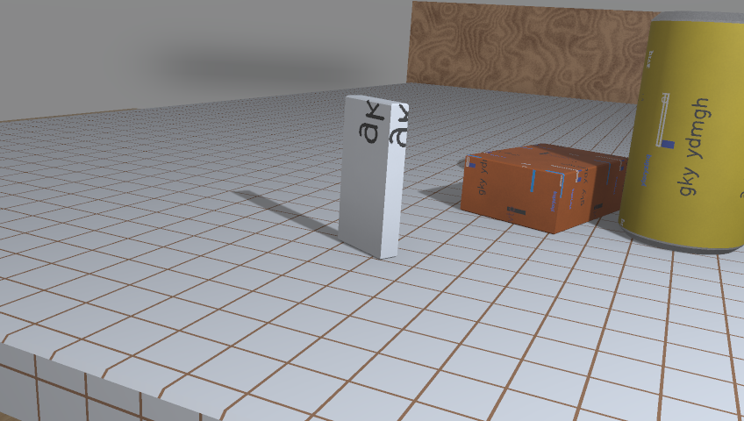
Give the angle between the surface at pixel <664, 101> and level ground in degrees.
90 deg
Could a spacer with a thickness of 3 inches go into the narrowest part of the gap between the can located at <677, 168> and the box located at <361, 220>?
yes
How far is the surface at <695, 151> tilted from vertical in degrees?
0 deg
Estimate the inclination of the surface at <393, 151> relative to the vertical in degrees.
0 deg
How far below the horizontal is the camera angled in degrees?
15 deg
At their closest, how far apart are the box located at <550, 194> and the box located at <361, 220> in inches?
4 inches
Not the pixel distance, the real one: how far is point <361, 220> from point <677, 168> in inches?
7 inches
